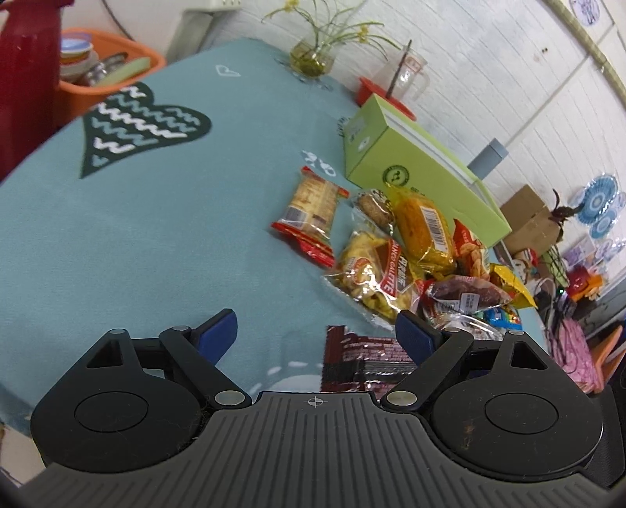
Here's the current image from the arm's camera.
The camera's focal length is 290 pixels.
Pixel (x=110, y=256) is it farther from camera than pixel (x=174, y=250)?
Answer: No.
What's the depth of pixel (x=504, y=104) in this frame? In cm, please. Tell me briefly.
Answer: 73.5 centimetres, roughly.
For pixel (x=342, y=291) and pixel (x=331, y=141), whose distance to the camera is larger? Answer in a sentence.
Answer: Pixel (x=331, y=141) is the more distant one.
